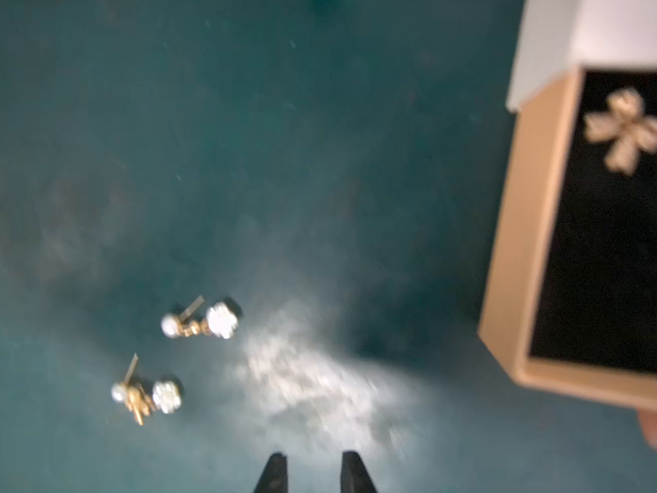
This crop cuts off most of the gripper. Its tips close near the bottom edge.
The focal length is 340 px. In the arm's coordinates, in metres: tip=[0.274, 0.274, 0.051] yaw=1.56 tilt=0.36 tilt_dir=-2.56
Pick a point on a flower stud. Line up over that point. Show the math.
Flower stud: pixel (640, 132)
Spot straight below the gripper: (333, 402)
Gap right in the image ≈ 0.077 m
Gap up in the image ≈ 0.088 m
Image right, in the arm's axes = (cos(yaw), sin(yaw)) = (cos(1.56), sin(1.56)) = (0.011, 1.000)
Image up, in the arm's axes = (-sin(yaw), cos(yaw)) = (-1.000, 0.011)
Move = gap right × image right + gap up × image up = 0.077 × (0.011, 1.000) + 0.088 × (-1.000, 0.011) = (-0.087, 0.078) m
Target = tip + move = (0.274, 0.274) + (-0.087, 0.078) = (0.187, 0.352) m
Distance to move = √((-0.087)² + 0.078²) = 0.117 m
Lined up before the move (within 0.02 m)? 0.117 ≥ 0.02, so no
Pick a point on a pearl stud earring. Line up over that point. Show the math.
Pearl stud earring: pixel (128, 392)
Spot straight below the gripper: (333, 402)
Gap right in the image ≈ -0.092 m
Gap up in the image ≈ -0.004 m
Image right, in the arm's axes = (cos(yaw), sin(yaw)) = (cos(1.56), sin(1.56)) = (0.011, 1.000)
Image up, in the arm's axes = (-sin(yaw), cos(yaw)) = (-1.000, 0.011)
Move = gap right × image right + gap up × image up = -0.092 × (0.011, 1.000) + (-0.004) × (-1.000, 0.011) = (0.003, -0.092) m
Target = tip + move = (0.274, 0.274) + (0.003, -0.092) = (0.277, 0.182) m
Distance to move = √(0.003² + (-0.092)²) = 0.092 m
Lined up before the move (within 0.02 m)? 0.092 ≥ 0.02, so no
